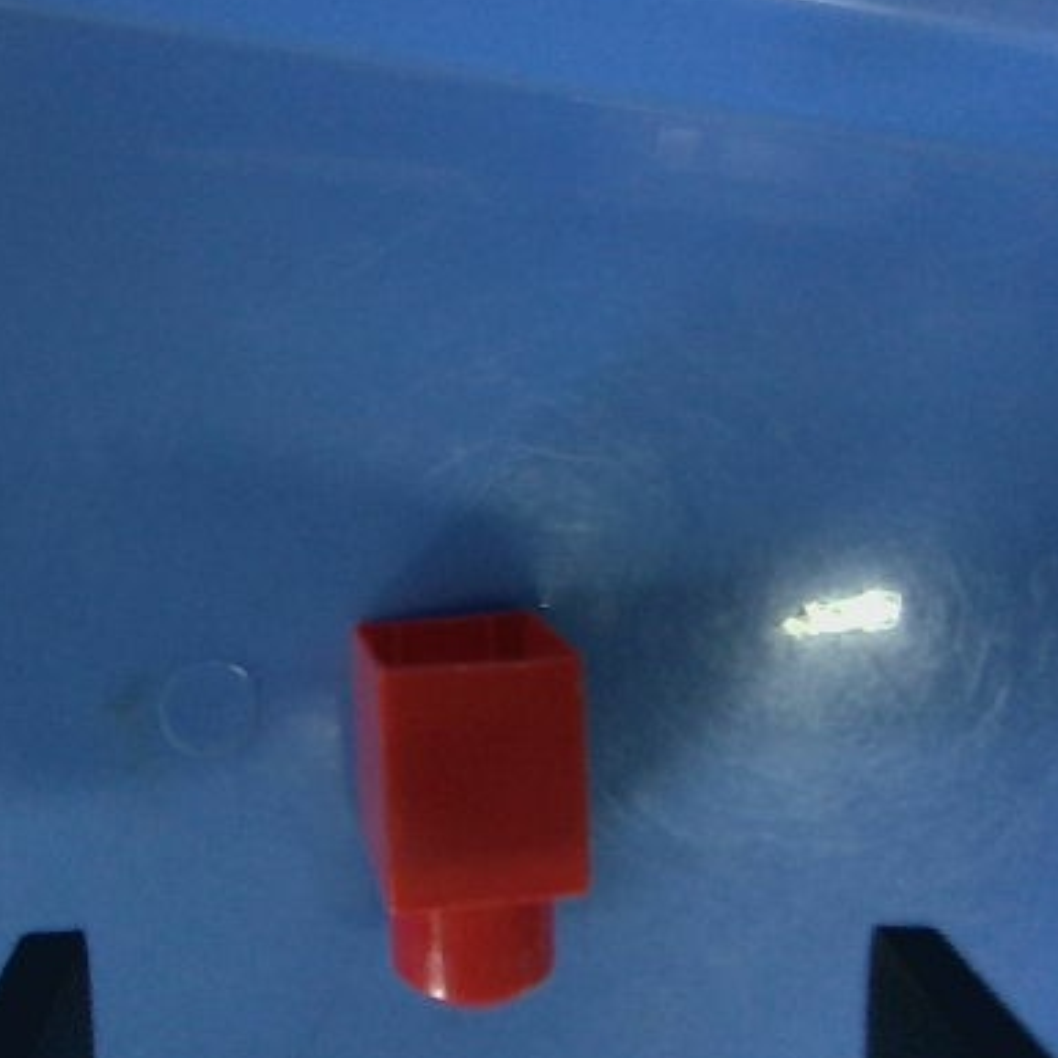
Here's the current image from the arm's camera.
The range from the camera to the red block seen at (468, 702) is 187 millimetres.
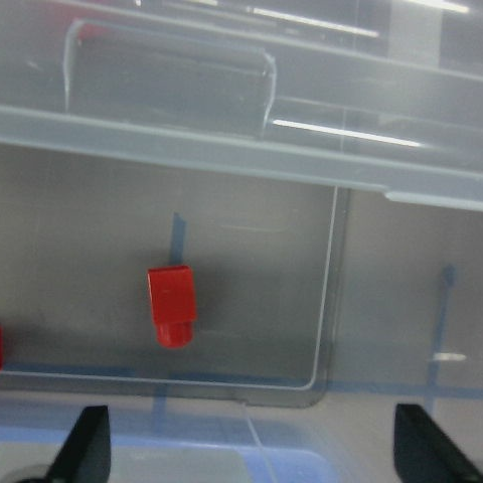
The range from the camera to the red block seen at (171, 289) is 328 millimetres.
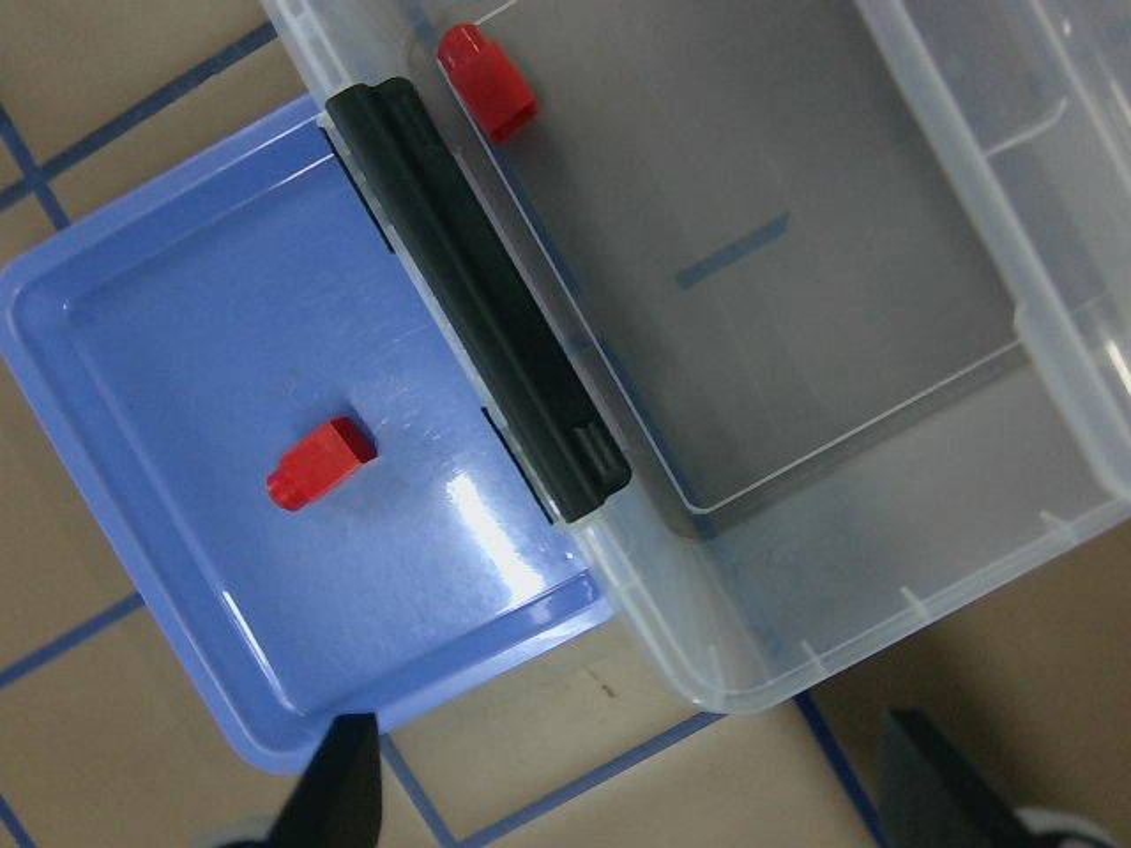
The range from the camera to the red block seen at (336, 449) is 456 millimetres.
